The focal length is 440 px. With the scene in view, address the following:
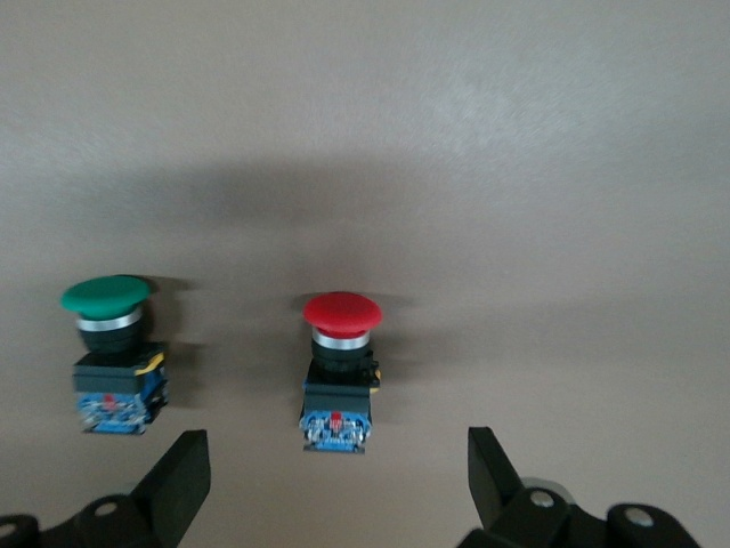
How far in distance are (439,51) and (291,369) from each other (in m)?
0.178

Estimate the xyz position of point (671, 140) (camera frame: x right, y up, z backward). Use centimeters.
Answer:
(14.4, 6.4, -20.8)

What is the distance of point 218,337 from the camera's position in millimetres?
242

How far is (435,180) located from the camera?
0.709 feet

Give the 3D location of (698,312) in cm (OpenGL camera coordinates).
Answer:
(17.4, -1.9, -22.9)

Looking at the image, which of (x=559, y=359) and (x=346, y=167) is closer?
(x=346, y=167)

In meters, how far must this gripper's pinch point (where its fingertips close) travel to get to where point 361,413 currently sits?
0.057

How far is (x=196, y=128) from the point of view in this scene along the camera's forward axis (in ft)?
0.696

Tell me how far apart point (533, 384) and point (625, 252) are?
84 millimetres

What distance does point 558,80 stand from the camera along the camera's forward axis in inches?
7.96

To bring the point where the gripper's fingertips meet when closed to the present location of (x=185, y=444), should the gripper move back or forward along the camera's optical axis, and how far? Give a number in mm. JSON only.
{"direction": "back", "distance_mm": 28}

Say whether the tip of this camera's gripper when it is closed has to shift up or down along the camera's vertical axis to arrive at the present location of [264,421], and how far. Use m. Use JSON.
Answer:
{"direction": "down", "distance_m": 0.025}

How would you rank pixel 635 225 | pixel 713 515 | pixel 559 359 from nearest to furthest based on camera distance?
pixel 635 225, pixel 559 359, pixel 713 515

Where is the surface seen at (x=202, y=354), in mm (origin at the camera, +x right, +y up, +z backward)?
(-92, -44, -245)

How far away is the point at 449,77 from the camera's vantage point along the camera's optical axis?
8.00 inches

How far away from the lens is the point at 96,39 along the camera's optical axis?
203mm

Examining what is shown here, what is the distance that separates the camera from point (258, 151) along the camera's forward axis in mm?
214

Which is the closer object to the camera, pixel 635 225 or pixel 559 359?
pixel 635 225

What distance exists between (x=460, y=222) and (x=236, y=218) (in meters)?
0.113

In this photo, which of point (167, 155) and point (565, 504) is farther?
point (167, 155)

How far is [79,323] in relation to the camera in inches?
8.35

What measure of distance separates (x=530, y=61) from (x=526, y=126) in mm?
28

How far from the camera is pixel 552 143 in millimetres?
210

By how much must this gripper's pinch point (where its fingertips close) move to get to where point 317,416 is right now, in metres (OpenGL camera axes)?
(-0.014, -0.010, -0.057)

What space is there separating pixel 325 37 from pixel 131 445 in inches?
9.85

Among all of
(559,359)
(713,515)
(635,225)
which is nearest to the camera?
(635,225)

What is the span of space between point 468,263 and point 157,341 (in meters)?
0.174
